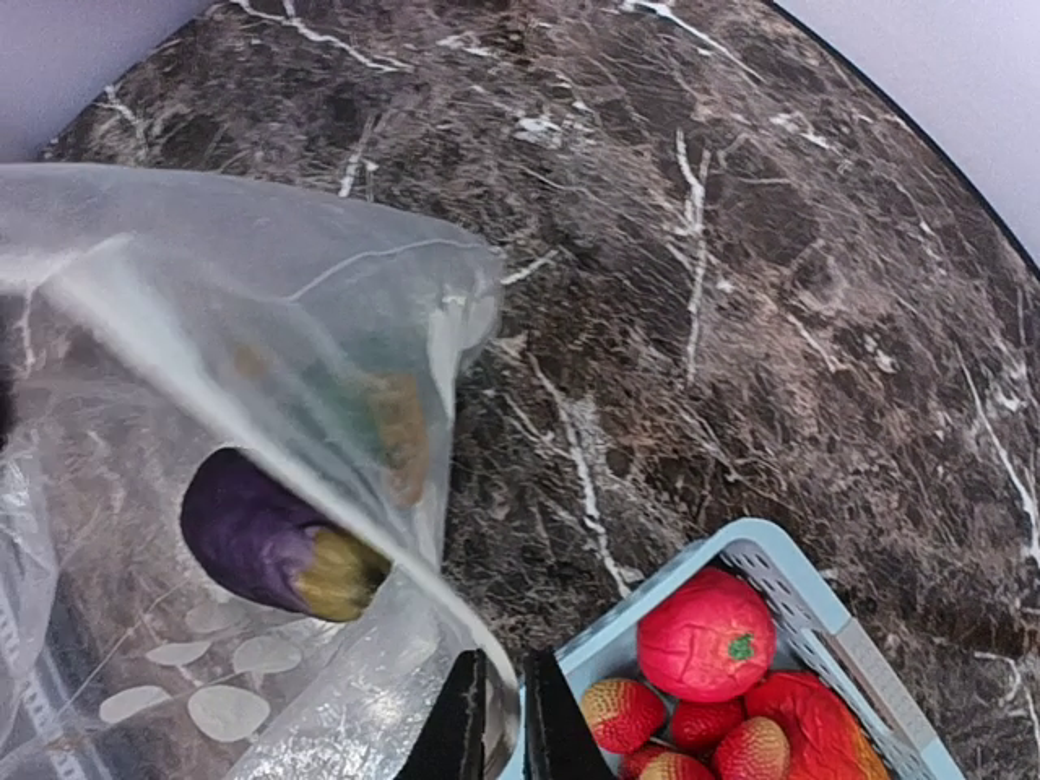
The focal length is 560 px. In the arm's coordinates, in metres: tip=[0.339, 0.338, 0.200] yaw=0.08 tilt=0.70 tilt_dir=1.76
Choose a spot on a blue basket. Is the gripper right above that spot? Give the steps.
Blue basket: pixel (889, 715)
Going straight down, the gripper lands at: (542, 582)
Gap right in the image ≈ 0.149 m
Gap up in the image ≈ -0.064 m
Image right, in the arm's axes = (cos(yaw), sin(yaw)) = (cos(0.08), sin(0.08)) = (0.997, 0.080)
Image up, in the arm's axes = (-sin(yaw), cos(yaw)) = (-0.080, 0.997)
Move = gap right × image right + gap up × image up = 0.149 × (0.997, 0.080) + (-0.064) × (-0.080, 0.997) = (0.154, -0.052) m
Target = tip + move = (0.339, 0.338) + (0.154, -0.052) = (0.493, 0.286) m
Length of the move = √(0.154² + (-0.052)²) = 0.163 m
Lined up (within 0.02 m)? 0.163 ≥ 0.02, so no
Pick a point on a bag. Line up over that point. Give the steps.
Bag: pixel (147, 681)
Going straight down, the gripper lands at: (542, 582)
Gap right in the image ≈ -0.258 m
Gap up in the image ≈ -0.088 m
Image right, in the arm's axes = (cos(yaw), sin(yaw)) = (cos(0.08), sin(0.08)) = (0.997, 0.080)
Image up, in the arm's axes = (-sin(yaw), cos(yaw)) = (-0.080, 0.997)
Move = gap right × image right + gap up × image up = -0.258 × (0.997, 0.080) + (-0.088) × (-0.080, 0.997) = (-0.250, -0.108) m
Target = tip + move = (0.339, 0.338) + (-0.250, -0.108) = (0.089, 0.230) m
Length of the move = √((-0.250)² + (-0.108)²) = 0.272 m
Lined up already (within 0.02 m)? 0.272 ≥ 0.02, so no
